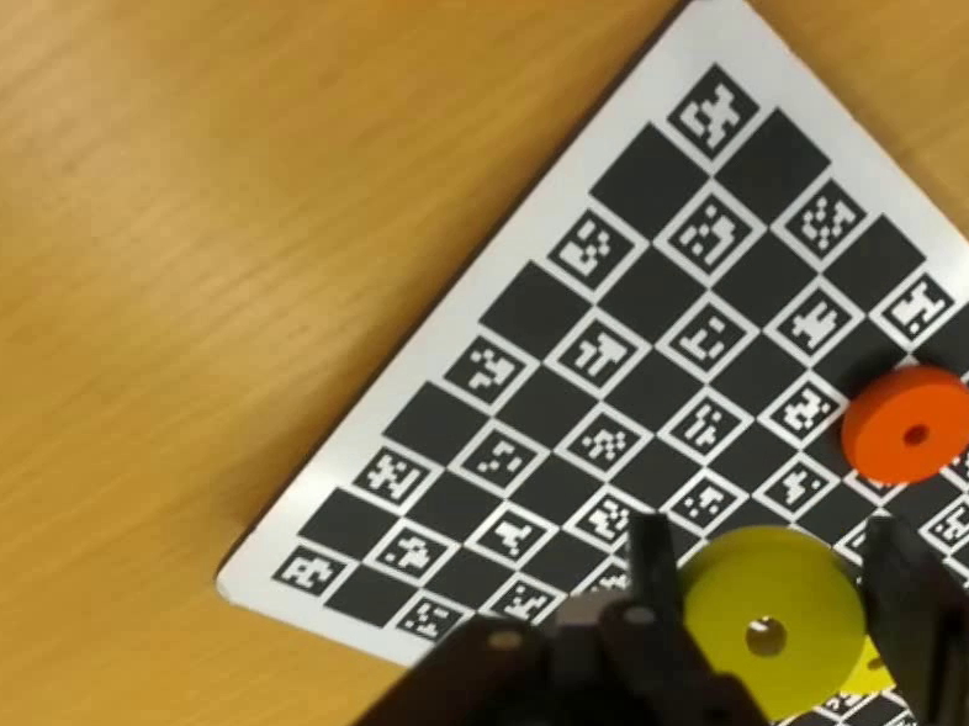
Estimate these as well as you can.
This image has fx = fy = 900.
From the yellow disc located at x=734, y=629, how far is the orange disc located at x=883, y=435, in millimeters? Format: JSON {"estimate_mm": 108}
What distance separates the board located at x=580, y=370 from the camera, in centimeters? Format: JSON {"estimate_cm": 22.6}
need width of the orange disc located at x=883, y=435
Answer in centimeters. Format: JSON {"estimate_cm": 3.7}
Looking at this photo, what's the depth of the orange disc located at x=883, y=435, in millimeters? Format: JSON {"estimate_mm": 246}
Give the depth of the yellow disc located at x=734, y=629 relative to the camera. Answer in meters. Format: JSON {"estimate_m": 0.159}
